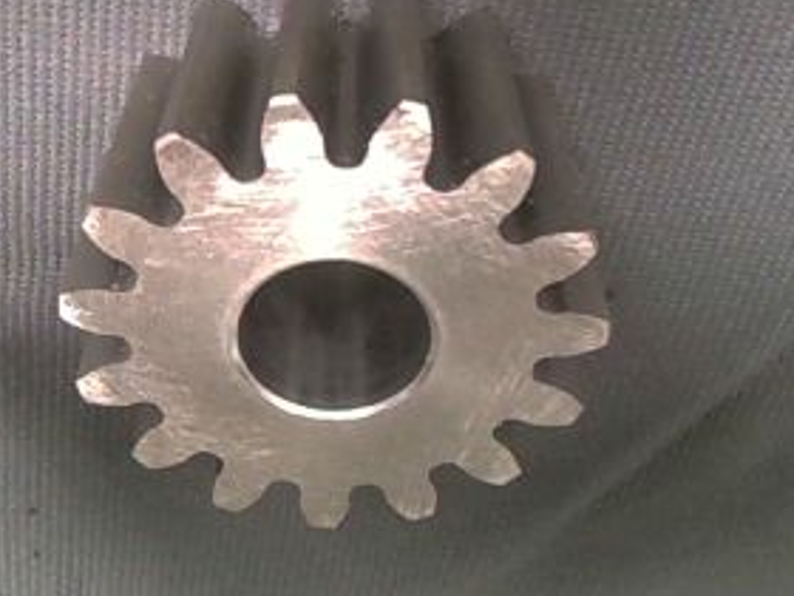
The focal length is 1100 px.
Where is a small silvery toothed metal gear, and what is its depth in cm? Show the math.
Position in the image: (336, 251)
Edge pixels: (106, 162), (597, 346)
Span in pixels = √((597 − 106)² + (346 − 162)²) = 524 px
True span ≈ 3.9 cm
Distance = focal length × true span ÷ span in pixels = 1100 × 3.9 ÷ 524 = 8.2 cm
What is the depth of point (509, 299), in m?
0.080
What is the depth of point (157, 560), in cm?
12.9
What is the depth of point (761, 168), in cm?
10.3
